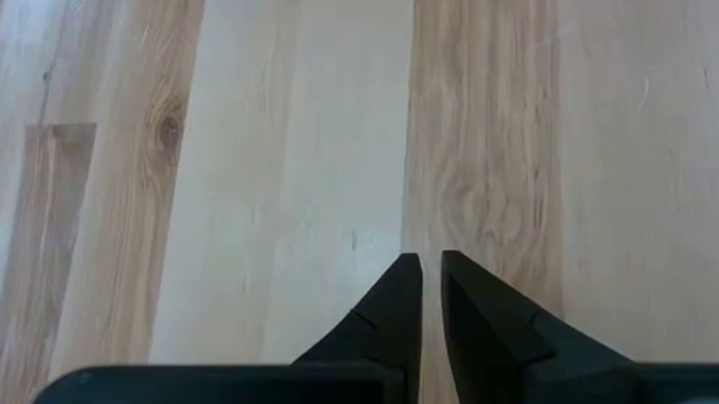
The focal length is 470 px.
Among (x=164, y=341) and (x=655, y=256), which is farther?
(x=164, y=341)

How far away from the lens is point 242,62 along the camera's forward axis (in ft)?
0.586

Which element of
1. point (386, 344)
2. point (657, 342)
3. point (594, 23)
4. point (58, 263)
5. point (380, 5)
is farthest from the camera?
point (58, 263)

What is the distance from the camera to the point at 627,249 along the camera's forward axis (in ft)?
0.403

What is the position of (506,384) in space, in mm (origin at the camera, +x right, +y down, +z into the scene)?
(20, 25, 63)

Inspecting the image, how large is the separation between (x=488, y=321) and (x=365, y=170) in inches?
3.52

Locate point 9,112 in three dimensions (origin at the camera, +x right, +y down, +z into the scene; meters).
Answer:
(-0.158, -0.040, 0.217)

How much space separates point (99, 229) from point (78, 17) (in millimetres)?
102

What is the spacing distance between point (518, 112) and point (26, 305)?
0.199 meters

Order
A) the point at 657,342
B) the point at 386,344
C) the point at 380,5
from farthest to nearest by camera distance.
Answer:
the point at 380,5 → the point at 657,342 → the point at 386,344

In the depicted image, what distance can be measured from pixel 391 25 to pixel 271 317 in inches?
4.21

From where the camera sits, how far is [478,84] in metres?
0.146

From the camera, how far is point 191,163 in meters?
0.177

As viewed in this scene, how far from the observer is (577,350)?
60mm

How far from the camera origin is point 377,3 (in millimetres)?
164

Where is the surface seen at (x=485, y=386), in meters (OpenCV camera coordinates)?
(0.020, 0.029, 0.072)

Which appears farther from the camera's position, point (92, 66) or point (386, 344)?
point (92, 66)

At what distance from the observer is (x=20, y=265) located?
0.643 feet

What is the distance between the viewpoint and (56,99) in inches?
8.20

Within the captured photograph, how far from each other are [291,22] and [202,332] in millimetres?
116

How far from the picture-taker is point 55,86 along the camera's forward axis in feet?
0.689

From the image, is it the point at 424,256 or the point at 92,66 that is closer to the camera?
the point at 424,256

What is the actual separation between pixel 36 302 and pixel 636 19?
0.776ft
